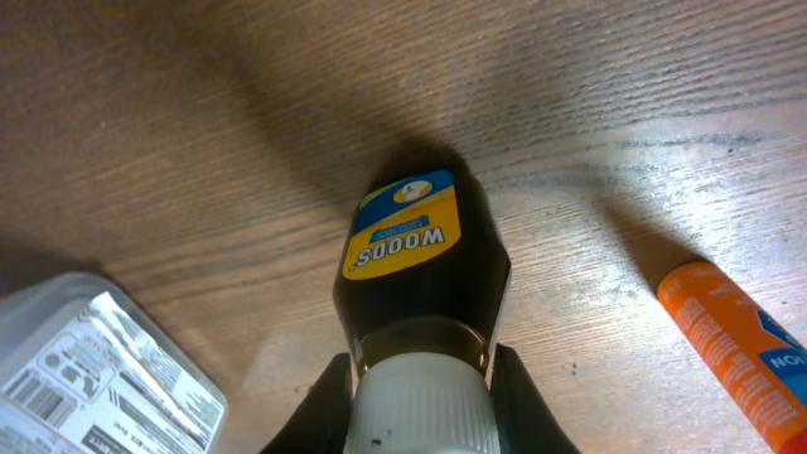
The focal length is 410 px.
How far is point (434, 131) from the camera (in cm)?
15.2
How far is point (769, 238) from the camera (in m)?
0.169
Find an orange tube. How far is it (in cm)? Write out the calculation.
Position in the image: (754, 358)
Edge pixels: (717, 378), (782, 328)
Size in the image = sqrt((782 - 717)^2 + (378 - 328)^2) = 82 px
Real size: about 2.7 cm
Distance from the camera = focal length * real size / size in the image = 410 * 2.7 / 82 = 13.5 cm
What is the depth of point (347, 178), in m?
0.163
